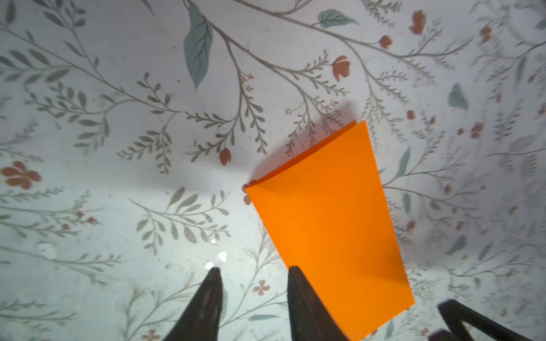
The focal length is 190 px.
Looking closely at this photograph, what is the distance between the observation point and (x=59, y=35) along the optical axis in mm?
93

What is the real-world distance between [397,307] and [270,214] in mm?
180

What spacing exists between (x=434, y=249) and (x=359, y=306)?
0.110 metres

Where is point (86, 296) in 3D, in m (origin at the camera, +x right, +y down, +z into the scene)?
(-0.109, 0.077, 0.123)

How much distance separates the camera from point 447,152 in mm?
186

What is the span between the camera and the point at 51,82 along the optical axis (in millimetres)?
96

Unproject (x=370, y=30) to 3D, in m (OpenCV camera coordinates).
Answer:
(0.082, -0.093, 0.137)

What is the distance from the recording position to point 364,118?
15.1 cm

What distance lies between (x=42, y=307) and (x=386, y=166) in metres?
0.265

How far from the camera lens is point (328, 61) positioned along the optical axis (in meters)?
0.133

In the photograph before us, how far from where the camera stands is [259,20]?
116 millimetres

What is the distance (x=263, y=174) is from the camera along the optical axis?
0.452ft

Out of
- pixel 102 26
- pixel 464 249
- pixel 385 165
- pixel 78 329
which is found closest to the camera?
pixel 102 26

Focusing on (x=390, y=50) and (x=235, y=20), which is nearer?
(x=235, y=20)

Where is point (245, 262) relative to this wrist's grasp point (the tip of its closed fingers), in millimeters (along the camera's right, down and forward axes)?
(-8, 18, 55)

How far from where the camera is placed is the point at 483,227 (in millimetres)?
230

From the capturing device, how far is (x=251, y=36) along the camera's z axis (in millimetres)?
117

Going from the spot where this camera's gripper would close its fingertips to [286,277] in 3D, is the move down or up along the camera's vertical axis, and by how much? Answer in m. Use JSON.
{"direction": "down", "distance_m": 0.037}

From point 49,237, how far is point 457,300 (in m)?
0.427

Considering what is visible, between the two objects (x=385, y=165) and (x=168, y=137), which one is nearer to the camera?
(x=168, y=137)

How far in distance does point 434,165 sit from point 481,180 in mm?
80

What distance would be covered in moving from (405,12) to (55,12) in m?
0.217

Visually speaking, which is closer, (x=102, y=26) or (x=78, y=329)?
(x=102, y=26)

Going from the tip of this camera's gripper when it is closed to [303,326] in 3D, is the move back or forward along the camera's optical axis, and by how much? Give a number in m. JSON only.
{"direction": "back", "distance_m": 0.026}

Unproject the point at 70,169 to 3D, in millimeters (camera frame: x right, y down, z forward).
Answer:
(-104, 0, 106)

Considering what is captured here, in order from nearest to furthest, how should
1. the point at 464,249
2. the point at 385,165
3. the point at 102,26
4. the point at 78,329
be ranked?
the point at 102,26 → the point at 78,329 → the point at 385,165 → the point at 464,249

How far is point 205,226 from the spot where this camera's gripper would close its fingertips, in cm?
5.5
